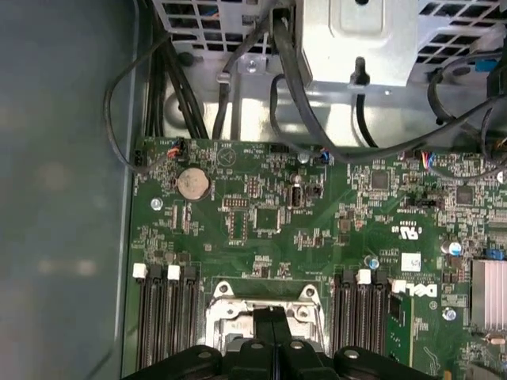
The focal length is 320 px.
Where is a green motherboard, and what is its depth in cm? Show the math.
Position in the image: (384, 237)
Opposite edges: (128, 256), (473, 261)
Apparent size = sqrt((473 - 128)**2 + (261 - 256)**2) = 345 px
Physical size ~ 22.7 cm
Depth = focal length * physical size / apparent size = 320 * 22.7 / 345 = 21.1 cm
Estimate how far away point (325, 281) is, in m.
0.204
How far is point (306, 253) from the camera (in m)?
0.205
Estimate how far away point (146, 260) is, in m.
0.202
